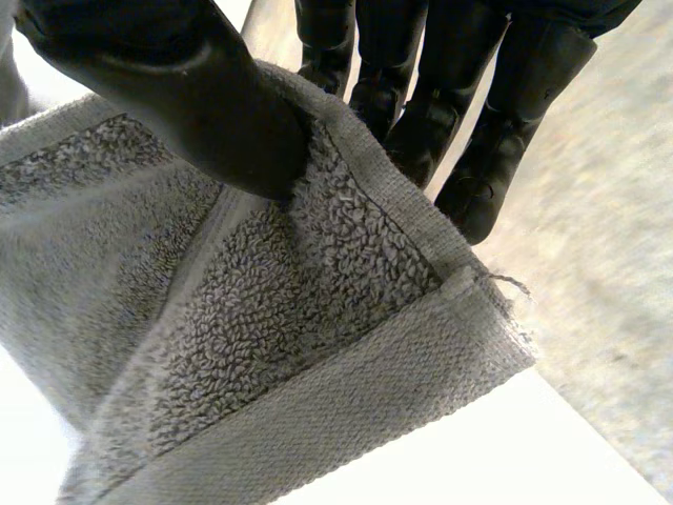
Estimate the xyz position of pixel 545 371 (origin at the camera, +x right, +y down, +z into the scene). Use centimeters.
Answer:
(32.7, 18.9, 63.3)

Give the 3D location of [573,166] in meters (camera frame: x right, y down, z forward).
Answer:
(0.337, -0.115, 0.576)

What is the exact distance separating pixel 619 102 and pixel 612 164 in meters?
0.08

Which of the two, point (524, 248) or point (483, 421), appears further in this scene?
point (524, 248)

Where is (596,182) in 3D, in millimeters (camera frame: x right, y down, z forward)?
(360, -91, 560)

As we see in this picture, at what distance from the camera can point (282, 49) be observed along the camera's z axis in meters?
0.90

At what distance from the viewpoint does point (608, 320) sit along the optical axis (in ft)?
1.88

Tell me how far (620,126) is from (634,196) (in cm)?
9.2

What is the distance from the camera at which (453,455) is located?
1.412ft

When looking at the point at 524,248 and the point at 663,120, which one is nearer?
the point at 663,120

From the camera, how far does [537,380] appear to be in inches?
24.76

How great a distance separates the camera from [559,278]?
604 millimetres

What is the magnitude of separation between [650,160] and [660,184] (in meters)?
0.03

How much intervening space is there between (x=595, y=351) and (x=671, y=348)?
86mm

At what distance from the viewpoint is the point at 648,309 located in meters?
0.54

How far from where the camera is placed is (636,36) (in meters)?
0.51

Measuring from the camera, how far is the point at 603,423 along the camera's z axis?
1.939 ft

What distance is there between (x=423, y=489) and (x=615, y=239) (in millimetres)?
418

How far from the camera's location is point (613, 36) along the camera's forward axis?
52.9 cm

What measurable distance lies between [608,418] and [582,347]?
0.10 m
